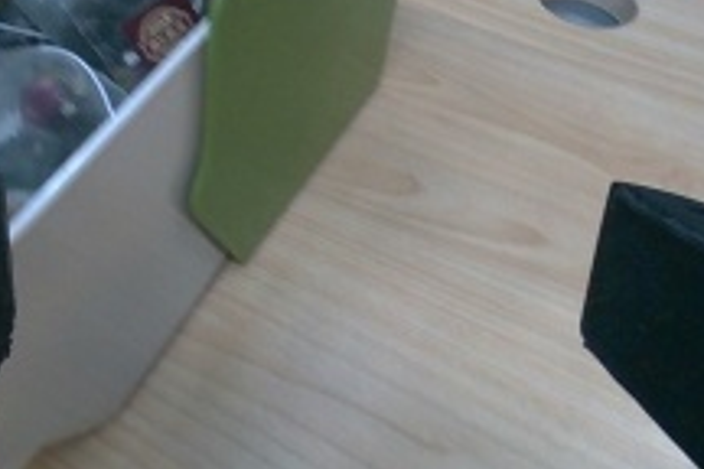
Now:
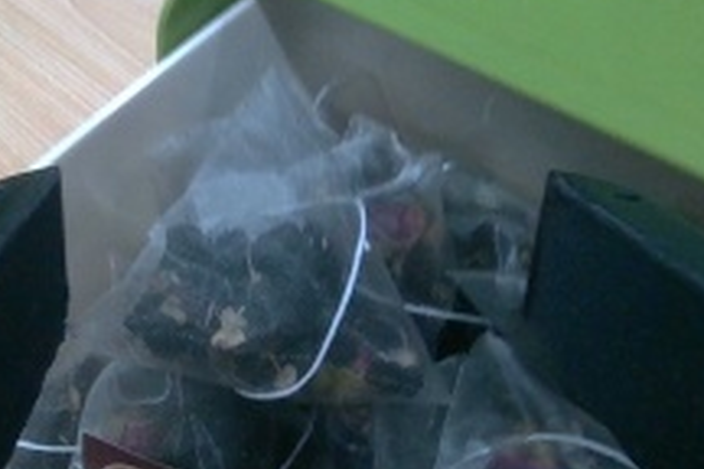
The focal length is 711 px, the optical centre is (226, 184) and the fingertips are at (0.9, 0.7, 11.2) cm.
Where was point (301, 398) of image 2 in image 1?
out of view
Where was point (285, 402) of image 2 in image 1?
out of view
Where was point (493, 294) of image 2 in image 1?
[49, 16]
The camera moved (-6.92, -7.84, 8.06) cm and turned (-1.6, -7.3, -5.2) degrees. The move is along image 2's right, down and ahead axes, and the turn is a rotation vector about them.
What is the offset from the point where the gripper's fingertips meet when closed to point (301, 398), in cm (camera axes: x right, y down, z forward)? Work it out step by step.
Same point in image 1: out of view, so can't triangulate
Estimated depth ≈ 11.4 cm
Right of the camera = (x − centre x) × depth ÷ focal length = (301 − 226) × 11.4 ÷ 711 = 1.2 cm
Down from the camera = (y − centre y) × depth ÷ focal length = (398 − 184) × 11.4 ÷ 711 = 3.4 cm
Offset = (right, down, depth) − fingertips = (1.2, 3.4, 11.4) − (0.9, 0.7, 11.2) = (0.3, 2.7, 0.2) cm
Between the fingers? no
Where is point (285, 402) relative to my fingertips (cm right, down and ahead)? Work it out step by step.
Same point in image 1: out of view, so can't triangulate
Estimated depth ≈ 11.5 cm
Right of the camera = (x − centre x) × depth ÷ focal length = (285 − 226) × 11.5 ÷ 711 = 1.0 cm
Down from the camera = (y − centre y) × depth ÷ focal length = (402 − 184) × 11.5 ÷ 711 = 3.5 cm
Offset = (right, down, depth) − fingertips = (1.0, 3.5, 11.5) − (0.9, 0.7, 11.2) = (0.1, 2.8, 0.3) cm
Between the fingers? no
